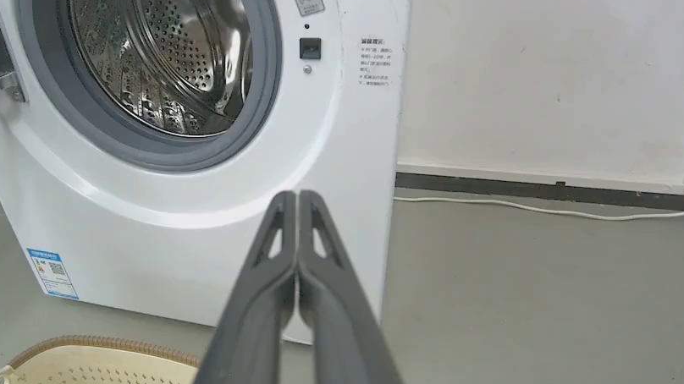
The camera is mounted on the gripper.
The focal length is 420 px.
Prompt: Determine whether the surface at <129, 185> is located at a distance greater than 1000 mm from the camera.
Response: no

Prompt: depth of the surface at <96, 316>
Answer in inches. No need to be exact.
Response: Approximately 28 in.

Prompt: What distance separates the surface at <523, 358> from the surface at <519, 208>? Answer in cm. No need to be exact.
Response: About 42 cm, straight-line.

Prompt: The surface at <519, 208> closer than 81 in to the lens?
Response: yes

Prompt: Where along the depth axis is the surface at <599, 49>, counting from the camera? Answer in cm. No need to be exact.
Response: About 86 cm from the camera.

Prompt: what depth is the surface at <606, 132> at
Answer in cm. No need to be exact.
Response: The camera is 95 cm from the surface at <606, 132>.

